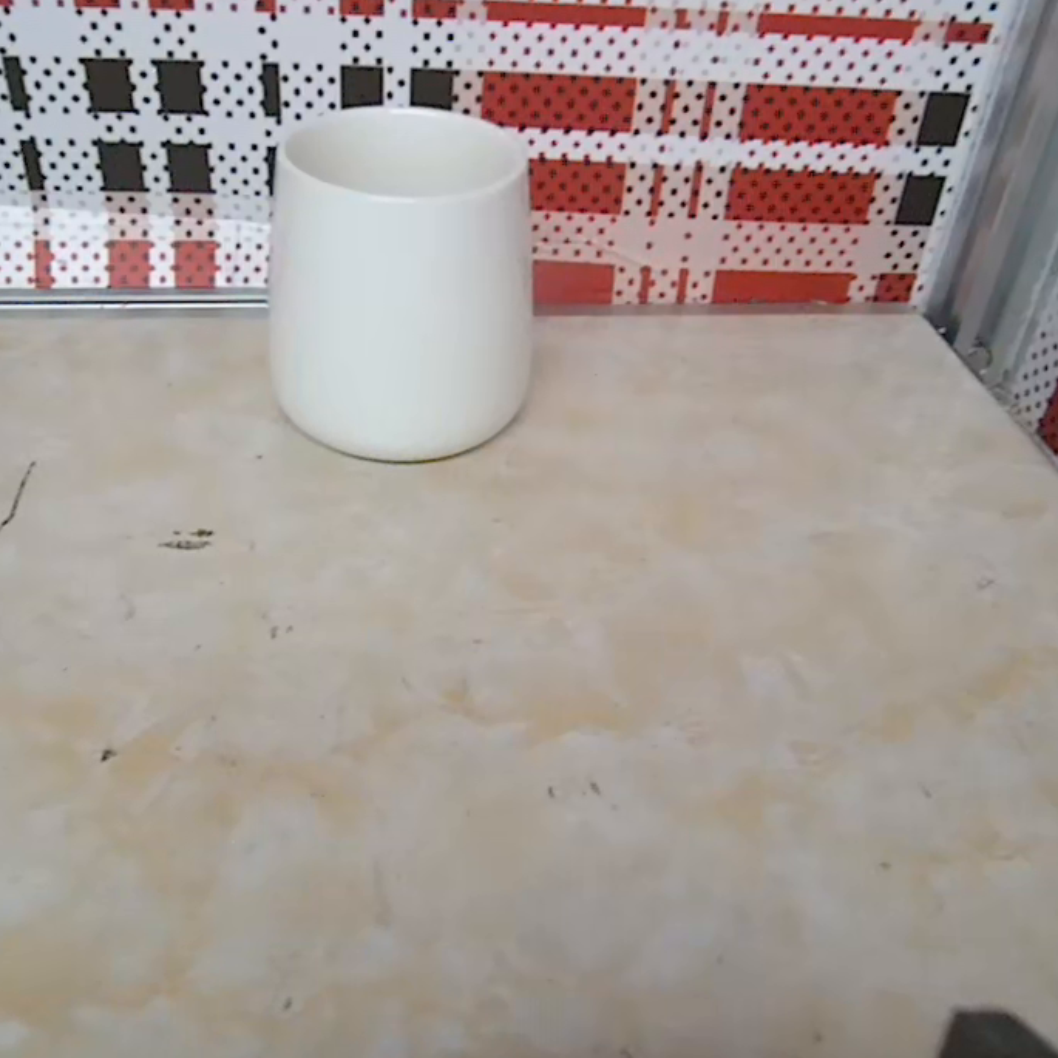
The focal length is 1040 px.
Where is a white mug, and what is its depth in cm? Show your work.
Position in the image: (349, 357)
Endpoints: (269, 284), (532, 284)
Apparent size = 532 - 269 = 263 px
Actual size ≈ 8.6 cm
Depth = focal length · actual size / apparent size = 1040 · 8.6 / 263 = 34.0 cm
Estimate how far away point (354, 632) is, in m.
0.30
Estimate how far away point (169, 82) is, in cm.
45.2
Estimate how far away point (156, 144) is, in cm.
46.7
